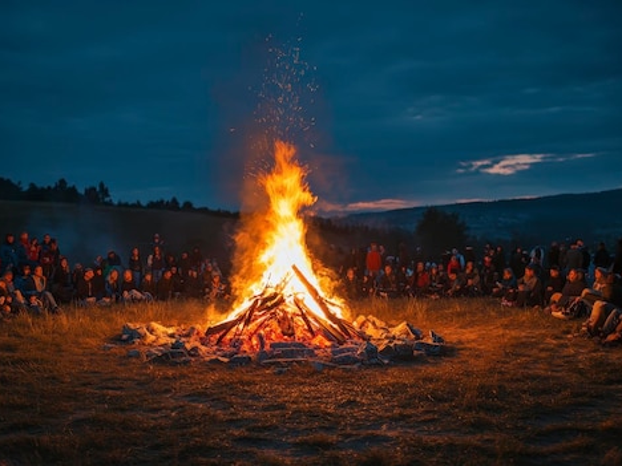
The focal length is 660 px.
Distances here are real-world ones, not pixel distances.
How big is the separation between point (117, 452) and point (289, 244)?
29.4ft

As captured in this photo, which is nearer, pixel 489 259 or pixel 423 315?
pixel 423 315

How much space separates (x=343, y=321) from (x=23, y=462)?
7821 mm

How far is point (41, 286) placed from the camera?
58.2ft

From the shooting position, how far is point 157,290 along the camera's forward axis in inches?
810

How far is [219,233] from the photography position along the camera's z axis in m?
45.7

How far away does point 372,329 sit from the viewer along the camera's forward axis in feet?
45.1

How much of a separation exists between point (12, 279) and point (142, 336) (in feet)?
23.9

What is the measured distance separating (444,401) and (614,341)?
5179mm

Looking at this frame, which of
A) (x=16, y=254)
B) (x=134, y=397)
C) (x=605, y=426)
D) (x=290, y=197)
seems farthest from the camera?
(x=16, y=254)

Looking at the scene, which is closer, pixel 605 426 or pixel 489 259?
pixel 605 426

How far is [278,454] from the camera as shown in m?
6.62

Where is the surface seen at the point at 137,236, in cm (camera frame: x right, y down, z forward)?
(-1120, 26, 4228)

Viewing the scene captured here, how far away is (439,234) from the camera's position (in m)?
52.4

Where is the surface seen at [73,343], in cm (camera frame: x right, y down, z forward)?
(-462, 215, 1271)

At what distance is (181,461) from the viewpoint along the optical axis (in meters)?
6.37

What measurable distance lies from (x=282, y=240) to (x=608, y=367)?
24.4ft

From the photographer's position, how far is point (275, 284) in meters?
14.3

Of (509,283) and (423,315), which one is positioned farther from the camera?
(509,283)

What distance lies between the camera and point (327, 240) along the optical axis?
47565mm

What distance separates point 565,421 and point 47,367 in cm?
761

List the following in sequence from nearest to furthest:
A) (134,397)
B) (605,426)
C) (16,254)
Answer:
(605,426)
(134,397)
(16,254)

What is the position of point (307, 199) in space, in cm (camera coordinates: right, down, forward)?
(-8, -77, 1519)
